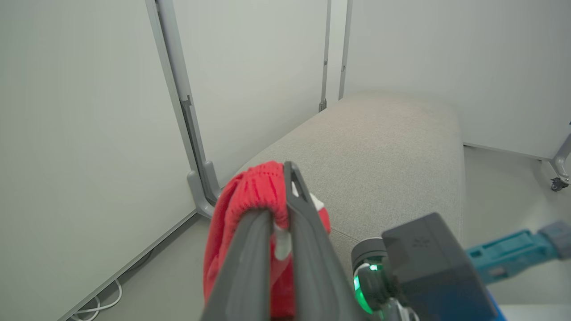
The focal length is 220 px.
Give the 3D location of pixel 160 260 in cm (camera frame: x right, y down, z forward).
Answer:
(-43.7, 37.1, 74.6)

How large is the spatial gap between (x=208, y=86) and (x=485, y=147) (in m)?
1.53

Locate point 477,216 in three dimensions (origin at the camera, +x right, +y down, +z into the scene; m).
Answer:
(0.793, 0.254, 0.869)

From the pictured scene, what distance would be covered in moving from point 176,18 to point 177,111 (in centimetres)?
26.7

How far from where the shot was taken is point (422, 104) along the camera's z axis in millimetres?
987

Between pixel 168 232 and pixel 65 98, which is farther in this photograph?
pixel 168 232

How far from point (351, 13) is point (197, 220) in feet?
4.49

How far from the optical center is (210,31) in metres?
0.70

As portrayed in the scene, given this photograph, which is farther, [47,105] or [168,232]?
[168,232]

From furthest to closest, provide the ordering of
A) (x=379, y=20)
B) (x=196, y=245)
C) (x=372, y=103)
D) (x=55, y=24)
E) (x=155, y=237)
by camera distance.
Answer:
(x=379, y=20) > (x=372, y=103) > (x=196, y=245) > (x=155, y=237) > (x=55, y=24)

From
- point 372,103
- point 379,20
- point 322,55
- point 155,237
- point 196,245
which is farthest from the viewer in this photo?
point 322,55

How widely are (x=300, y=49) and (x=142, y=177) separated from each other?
975 mm

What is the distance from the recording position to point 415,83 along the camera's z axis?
1.23m

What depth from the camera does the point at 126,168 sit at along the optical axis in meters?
0.59

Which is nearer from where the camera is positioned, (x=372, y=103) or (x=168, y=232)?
(x=168, y=232)

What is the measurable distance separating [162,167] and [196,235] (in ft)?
1.04

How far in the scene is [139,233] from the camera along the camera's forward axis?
0.67 meters

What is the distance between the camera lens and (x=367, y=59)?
130.3cm

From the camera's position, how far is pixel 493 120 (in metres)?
1.14

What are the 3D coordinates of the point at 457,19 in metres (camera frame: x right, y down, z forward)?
(0.835, -0.659, 1.013)

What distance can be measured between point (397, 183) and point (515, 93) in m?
1.11

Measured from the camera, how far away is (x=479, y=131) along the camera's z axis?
3.939ft

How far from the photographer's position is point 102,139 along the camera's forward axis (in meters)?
0.53
